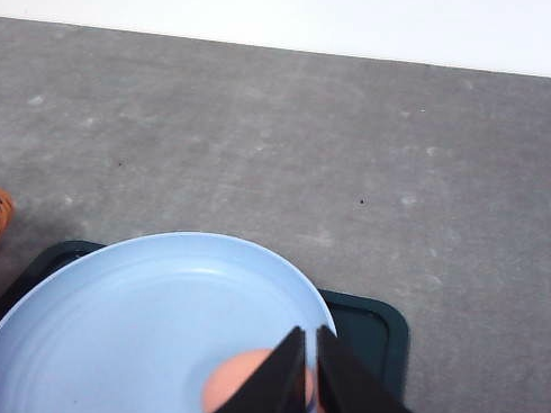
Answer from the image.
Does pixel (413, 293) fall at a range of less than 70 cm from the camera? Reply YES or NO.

YES.

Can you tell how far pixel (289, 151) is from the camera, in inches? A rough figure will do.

19 in.

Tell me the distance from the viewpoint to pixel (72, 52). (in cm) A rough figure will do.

67 cm.

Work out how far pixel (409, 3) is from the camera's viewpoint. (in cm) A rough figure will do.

60 cm.

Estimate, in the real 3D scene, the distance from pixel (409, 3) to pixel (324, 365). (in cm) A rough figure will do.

59 cm.

